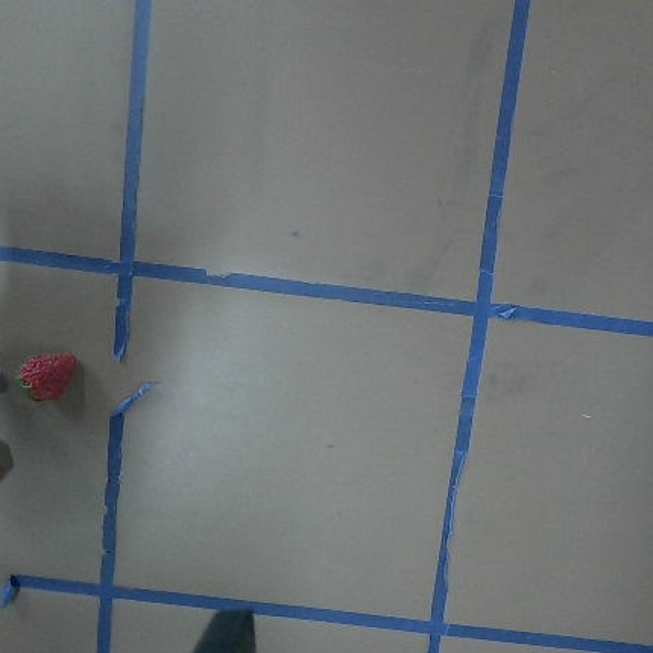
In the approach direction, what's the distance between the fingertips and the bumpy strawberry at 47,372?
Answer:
30.7 centimetres
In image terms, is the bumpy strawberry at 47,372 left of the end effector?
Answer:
yes
